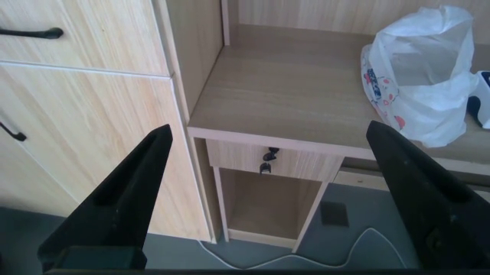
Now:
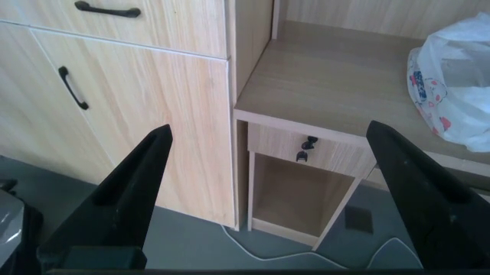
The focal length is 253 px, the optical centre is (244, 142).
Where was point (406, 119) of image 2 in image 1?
[364, 119]
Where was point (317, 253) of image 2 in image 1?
[297, 254]
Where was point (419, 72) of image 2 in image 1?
[372, 70]
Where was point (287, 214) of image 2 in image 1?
[263, 220]
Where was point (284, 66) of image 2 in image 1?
[239, 74]
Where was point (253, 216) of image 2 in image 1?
[229, 227]
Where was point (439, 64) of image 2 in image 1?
[389, 62]
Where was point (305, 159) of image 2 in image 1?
[268, 170]
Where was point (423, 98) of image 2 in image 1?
[378, 96]
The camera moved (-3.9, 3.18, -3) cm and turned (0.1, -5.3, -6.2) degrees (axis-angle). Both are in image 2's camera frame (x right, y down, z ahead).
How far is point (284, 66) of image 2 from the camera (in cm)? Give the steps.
In image 1: (239, 74)
Lens distortion: small
Corrected for the turn = (239, 74) rotated by (-0.1, 5.3, 6.2) degrees = (270, 75)
Parallax in x = 270 − 284 = -14 px
Pixels from centre = 270 − 244 = 26 px
Depth = (focal length × move right − pixels from centre × move ahead) / parallax = (253 × (-3.9) − 26 × (-3)) / (-14) = (-986.7 − (-78)) / (-14) = -908.7 / (-14) = 64.9 cm
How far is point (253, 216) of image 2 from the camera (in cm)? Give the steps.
In image 1: (229, 227)
Lens distortion: small
Corrected for the turn = (229, 227) rotated by (-0.1, 5.3, 6.2) degrees = (243, 226)
Parallax in x = 243 − 253 = -10 px
Pixels from centre = 243 − 244 = -1 px
Depth = (focal length × move right − pixels from centre × move ahead) / parallax = (253 × (-3.9) − (-1) × (-3)) / (-10) = (-986.7 − 3) / (-10) = -989.7 / (-10) = 99.0 cm
